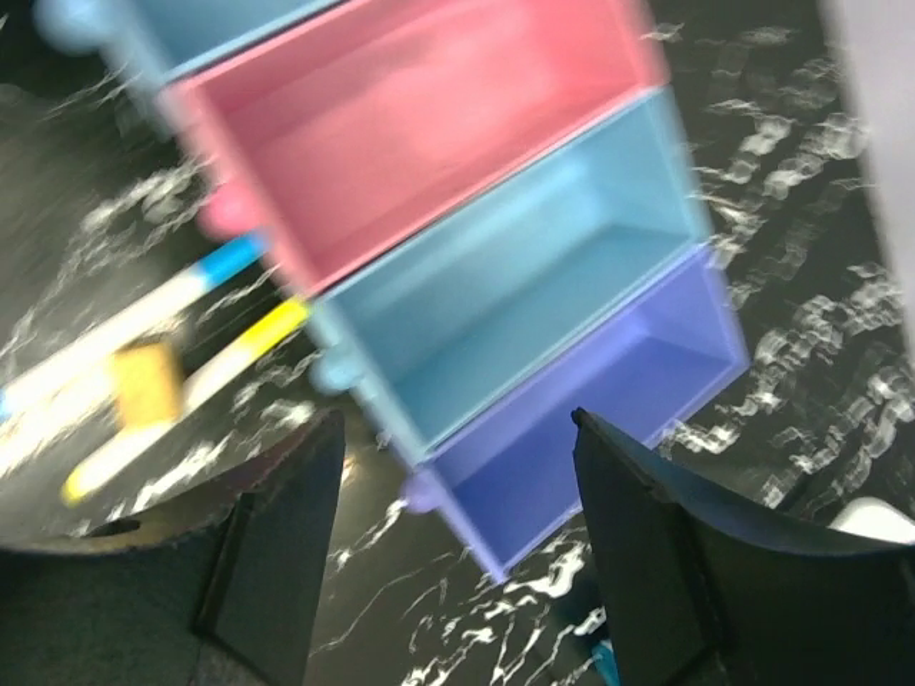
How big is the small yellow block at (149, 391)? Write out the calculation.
True size ≈ 3.2 cm
Edge pixels: (140, 347), (156, 424)
Apparent size = √((156 − 140)² + (424 − 347)²) = 79 px
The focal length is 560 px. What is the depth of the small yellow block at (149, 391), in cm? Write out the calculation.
Distance = focal length × true size / apparent size = 560 × 3.2 / 79 = 22.7 cm
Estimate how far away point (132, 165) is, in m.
0.224
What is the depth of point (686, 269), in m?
0.274
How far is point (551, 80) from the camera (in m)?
0.280
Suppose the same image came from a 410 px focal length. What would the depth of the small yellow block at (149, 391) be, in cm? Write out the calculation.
Distance = focal length × true size / apparent size = 410 × 3.2 / 79 = 16.6 cm
